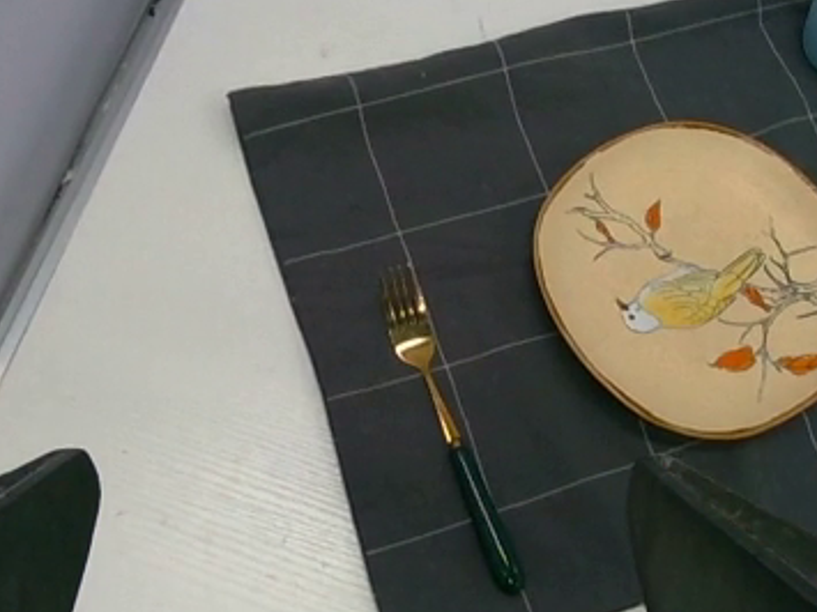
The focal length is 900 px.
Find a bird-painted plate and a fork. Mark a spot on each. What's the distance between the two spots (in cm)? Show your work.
Bird-painted plate: pixel (705, 284), depth ≈ 53.7 cm
Fork: pixel (408, 318), depth ≈ 52.2 cm
Gap in the image plane ≈ 17.9 cm
Depth gap = 53.7 − 52.2 = 1.5 cm
Total distance = √(gap in the image plane² + depth gap²) = √(17.9² + 1.5²) = 18.0 cm
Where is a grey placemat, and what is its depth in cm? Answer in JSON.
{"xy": [422, 162], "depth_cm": 55.7}
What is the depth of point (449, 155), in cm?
56.0
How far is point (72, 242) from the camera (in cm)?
52.8
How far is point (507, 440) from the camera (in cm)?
50.3
